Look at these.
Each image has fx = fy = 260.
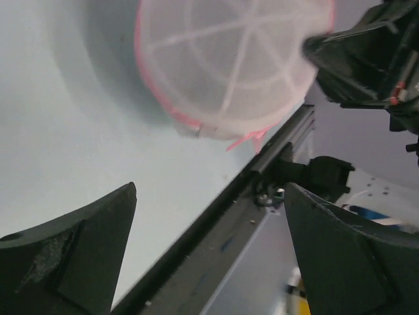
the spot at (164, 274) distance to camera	336 mm
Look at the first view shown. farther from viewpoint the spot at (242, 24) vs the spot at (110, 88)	the spot at (110, 88)
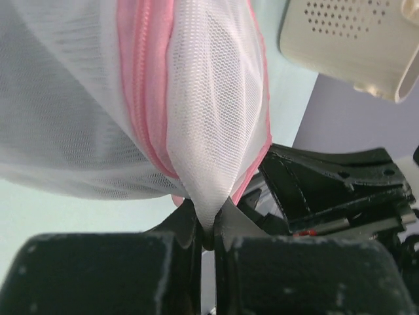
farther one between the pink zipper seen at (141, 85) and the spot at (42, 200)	the spot at (42, 200)
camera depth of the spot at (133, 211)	352 mm
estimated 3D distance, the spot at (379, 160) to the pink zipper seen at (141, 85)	211 mm
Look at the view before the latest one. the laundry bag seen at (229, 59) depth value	176 mm
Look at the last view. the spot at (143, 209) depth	364 mm
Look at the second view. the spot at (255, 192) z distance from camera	658 mm
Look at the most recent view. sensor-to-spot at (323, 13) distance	365 mm
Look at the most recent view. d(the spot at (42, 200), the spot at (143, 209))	140 mm
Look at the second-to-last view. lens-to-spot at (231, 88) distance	183 mm
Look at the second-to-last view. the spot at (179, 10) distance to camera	167 mm
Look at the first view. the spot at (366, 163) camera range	756 mm
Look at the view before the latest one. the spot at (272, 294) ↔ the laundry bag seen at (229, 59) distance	712 mm
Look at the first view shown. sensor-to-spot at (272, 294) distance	709 mm
